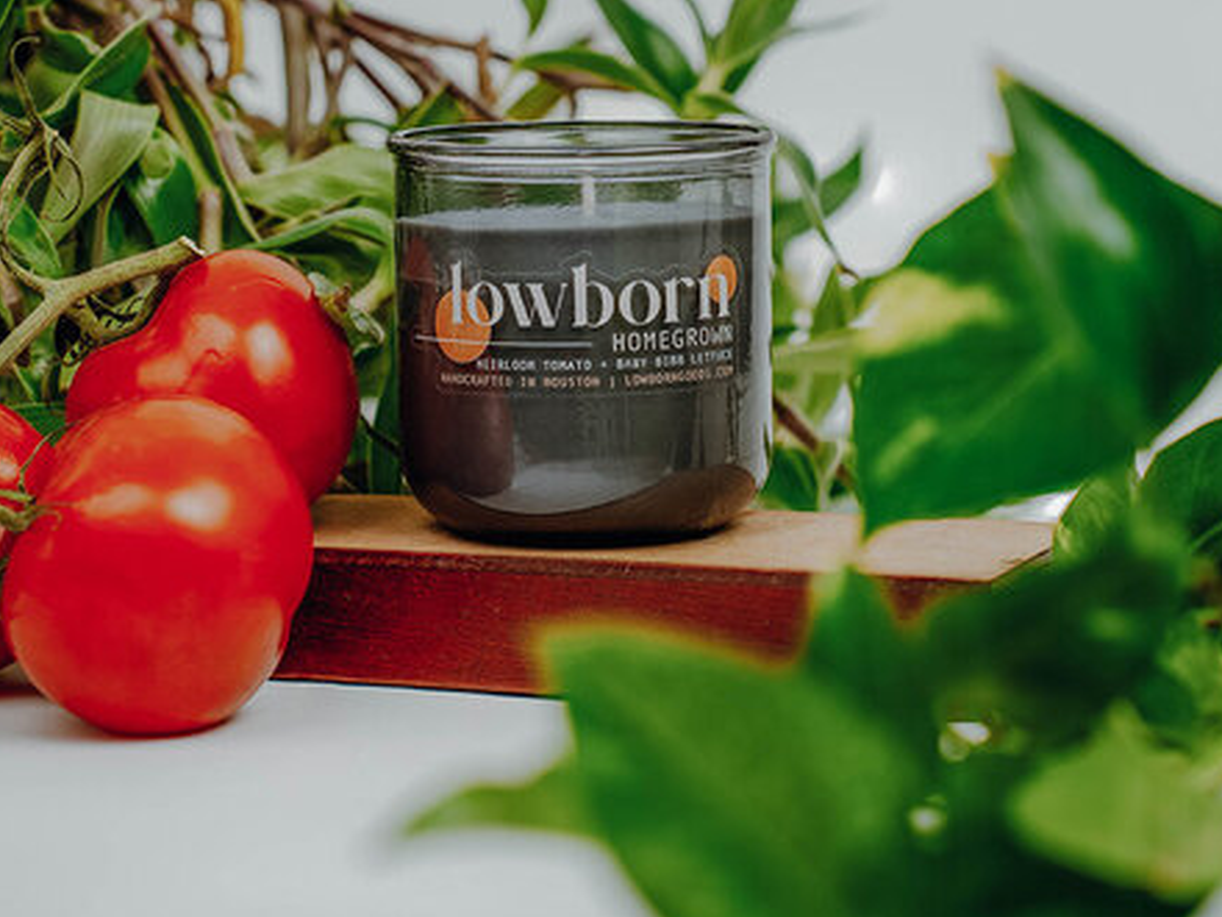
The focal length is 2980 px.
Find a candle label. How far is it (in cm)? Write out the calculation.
Position in the image: (587, 326)
Edges: (415, 334), (748, 320)
Apparent span = √((748 - 415)² + (334 - 320)²) = 333 px
Actual span ≈ 7.5 cm
Distance = focal length · actual span / apparent span = 2980 · 7.5 / 333 = 67.1 cm
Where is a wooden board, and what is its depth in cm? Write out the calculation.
Position in the image: (515, 593)
Edges: (298, 615), (1048, 543)
Apparent span = √((1048 - 298)² + (615 - 543)²) = 753 px
Actual span ≈ 17.3 cm
Distance = focal length · actual span / apparent span = 2980 · 17.3 / 753 = 68.5 cm
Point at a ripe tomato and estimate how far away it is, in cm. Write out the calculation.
Position in the image: (159, 568)
Edges: (101, 726), (215, 407)
Apparent span = √((215 - 101)² + (726 - 407)²) = 339 px
Actual span ≈ 7.1 cm
Distance = focal length · actual span / apparent span = 2980 · 7.1 / 339 = 62.4 cm
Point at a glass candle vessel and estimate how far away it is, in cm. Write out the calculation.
Position in the image: (584, 323)
Edges: (579, 540), (590, 123)
Apparent span = √((590 - 579)² + (540 - 123)²) = 417 px
Actual span ≈ 9.4 cm
Distance = focal length · actual span / apparent span = 2980 · 9.4 / 417 = 67.2 cm
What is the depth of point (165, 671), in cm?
62.8
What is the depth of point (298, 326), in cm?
70.2
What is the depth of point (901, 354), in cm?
47.8
